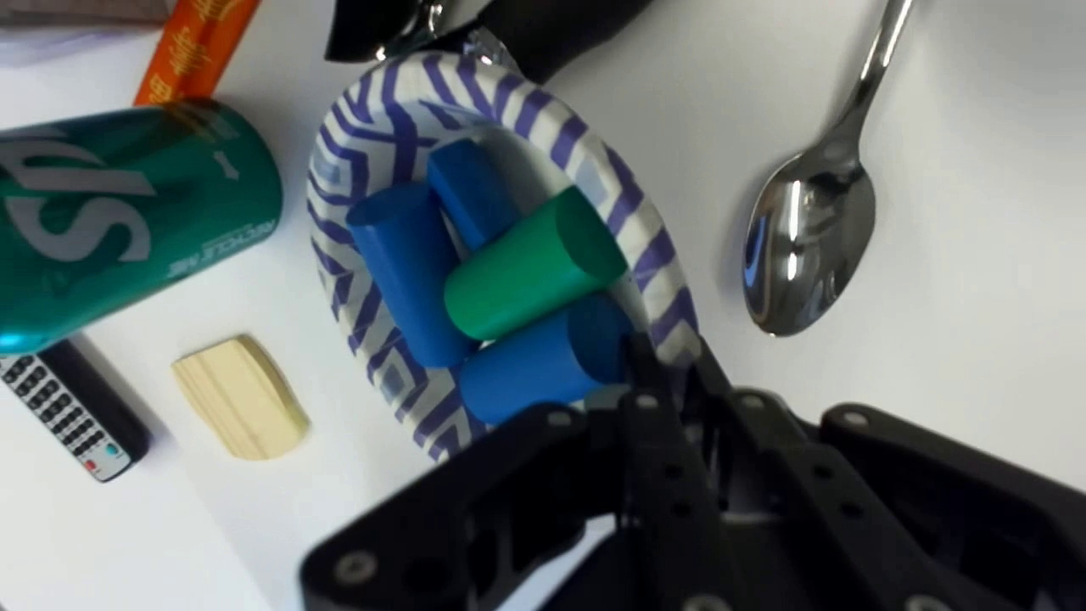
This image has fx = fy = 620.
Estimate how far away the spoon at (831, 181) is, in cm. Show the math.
True span ≈ 9.0 cm
Edge pixels: (761, 329), (891, 57)
Apparent span = sqrt((891 - 761)^2 + (329 - 57)^2) = 301 px
Distance = focal length * true span / apparent span = 620 * 9.0 / 301 = 18.5 cm
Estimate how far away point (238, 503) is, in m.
0.398
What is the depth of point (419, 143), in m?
0.204
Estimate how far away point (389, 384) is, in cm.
23.5
